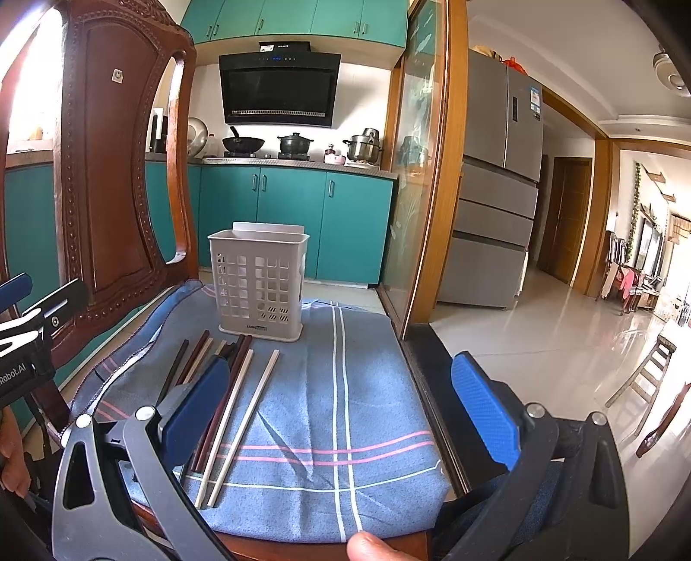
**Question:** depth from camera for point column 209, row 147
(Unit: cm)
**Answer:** 168.7 cm

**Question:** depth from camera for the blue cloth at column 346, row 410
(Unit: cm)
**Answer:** 26.9 cm

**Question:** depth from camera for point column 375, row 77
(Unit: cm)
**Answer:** 177.3 cm

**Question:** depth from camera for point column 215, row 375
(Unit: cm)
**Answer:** 9.0 cm

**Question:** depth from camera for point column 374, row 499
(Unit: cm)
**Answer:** 16.1 cm

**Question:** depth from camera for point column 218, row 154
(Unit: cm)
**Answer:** 173.9 cm

